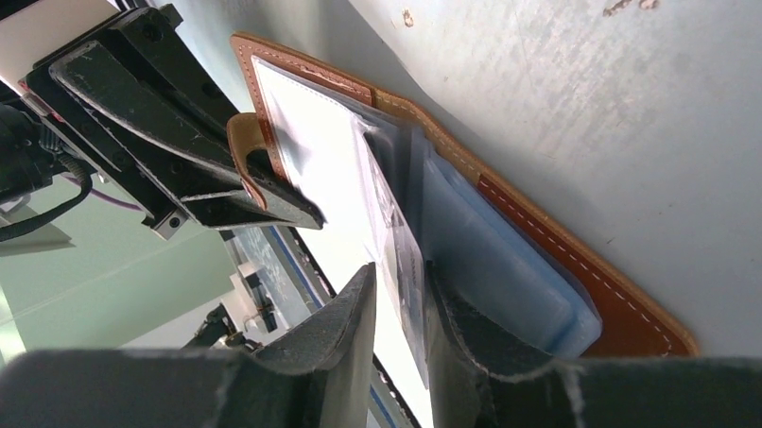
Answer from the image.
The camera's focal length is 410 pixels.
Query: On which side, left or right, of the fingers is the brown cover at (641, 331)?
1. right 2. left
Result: 1
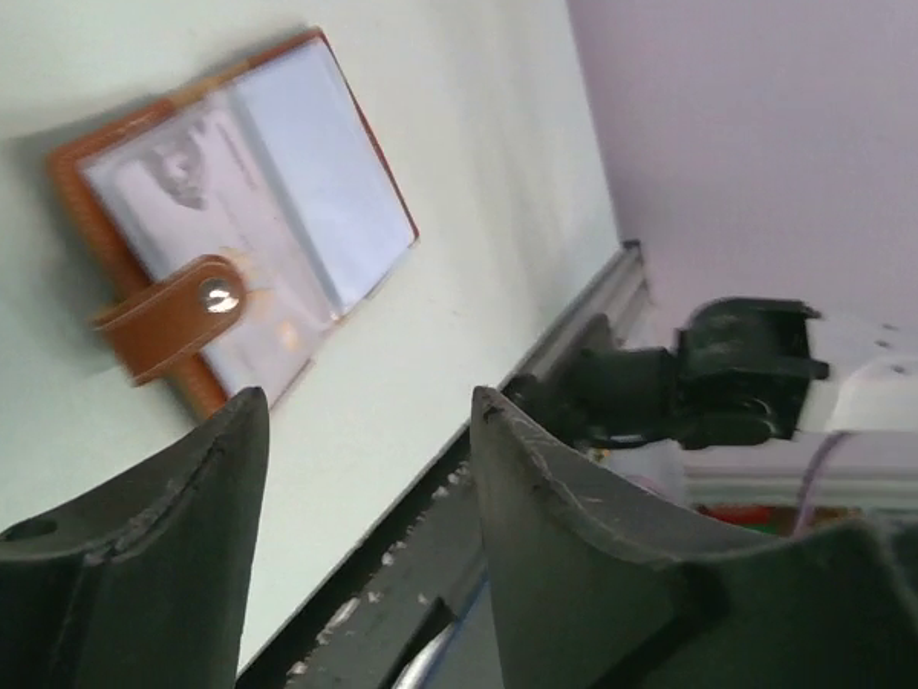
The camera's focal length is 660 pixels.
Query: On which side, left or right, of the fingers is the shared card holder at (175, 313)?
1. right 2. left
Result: 2
